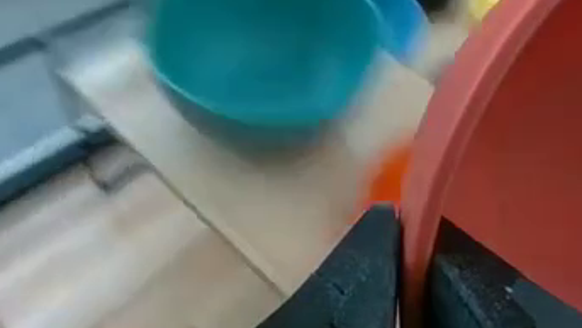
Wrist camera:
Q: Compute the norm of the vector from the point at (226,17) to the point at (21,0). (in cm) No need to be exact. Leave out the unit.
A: 176
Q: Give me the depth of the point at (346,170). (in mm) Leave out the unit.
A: 385
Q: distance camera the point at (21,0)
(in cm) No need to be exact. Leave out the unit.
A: 188
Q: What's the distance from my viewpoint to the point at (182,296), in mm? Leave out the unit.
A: 475
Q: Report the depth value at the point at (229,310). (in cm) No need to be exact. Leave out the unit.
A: 47
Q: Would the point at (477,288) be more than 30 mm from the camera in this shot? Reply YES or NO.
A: YES.
